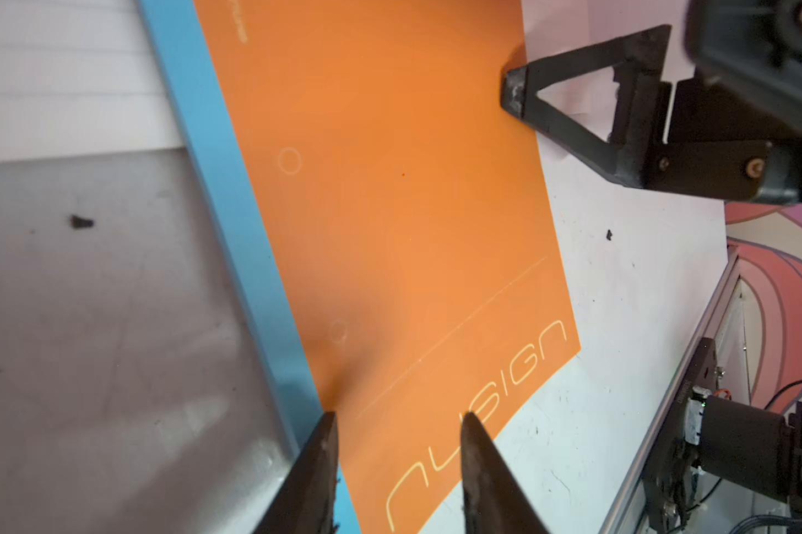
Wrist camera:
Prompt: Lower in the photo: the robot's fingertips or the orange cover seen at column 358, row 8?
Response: the robot's fingertips

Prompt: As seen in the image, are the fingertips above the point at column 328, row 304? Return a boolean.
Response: false

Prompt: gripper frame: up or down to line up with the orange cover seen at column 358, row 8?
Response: up

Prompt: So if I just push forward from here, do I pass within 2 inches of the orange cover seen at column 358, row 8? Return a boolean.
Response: false

